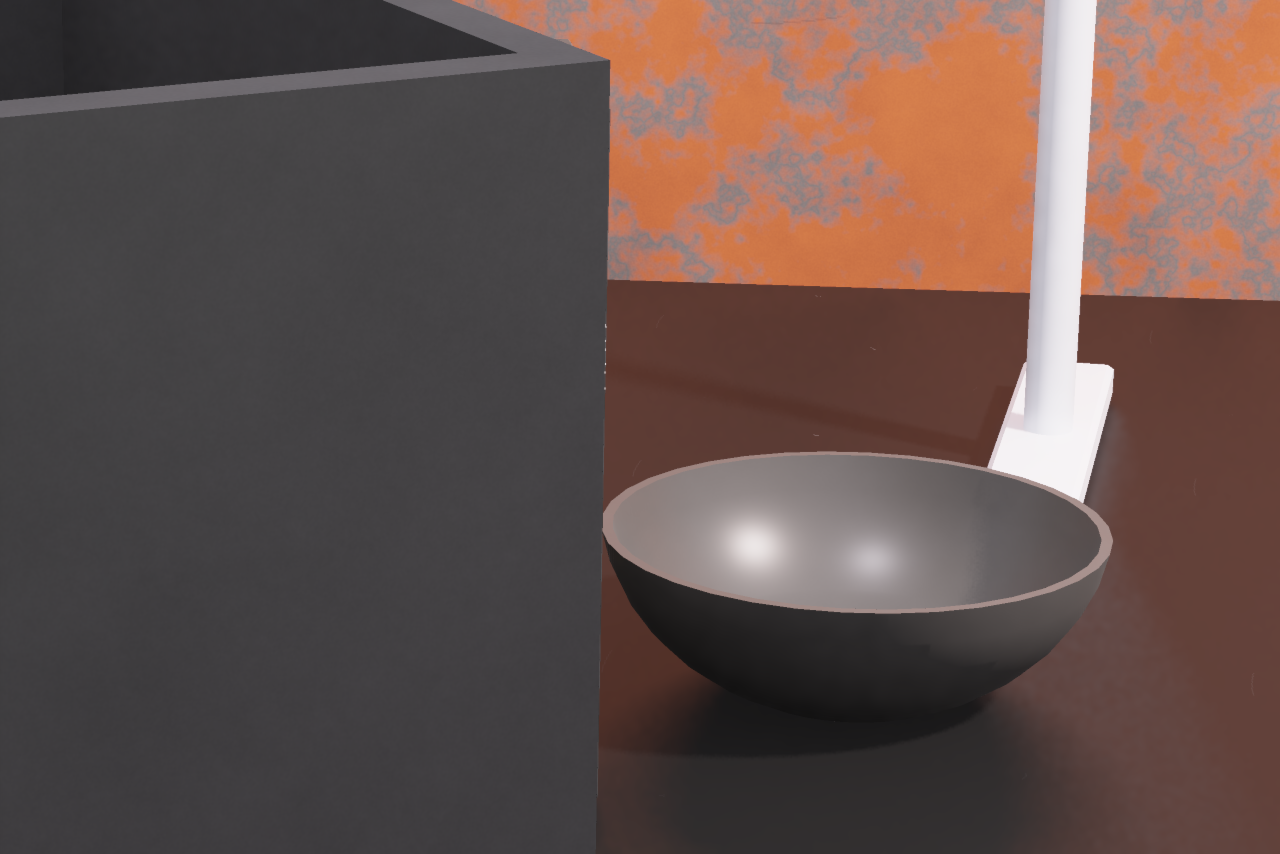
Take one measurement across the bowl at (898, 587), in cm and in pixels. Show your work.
Actual size ≈ 12.2 cm
Edge pixels: (622, 587), (1097, 587)
Size in pixels = 1097 - 622 = 475 px
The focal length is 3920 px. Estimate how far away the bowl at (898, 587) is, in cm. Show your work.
Depth = focal length · actual size / size in pixels = 3920 · 12.2 / 475 = 100.7 cm
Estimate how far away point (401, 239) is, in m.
0.728
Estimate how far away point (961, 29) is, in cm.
141.4
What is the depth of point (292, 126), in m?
0.711
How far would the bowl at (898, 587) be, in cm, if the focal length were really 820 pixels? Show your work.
Depth = focal length · actual size / size in pixels = 820 · 12.2 / 475 = 21.1 cm
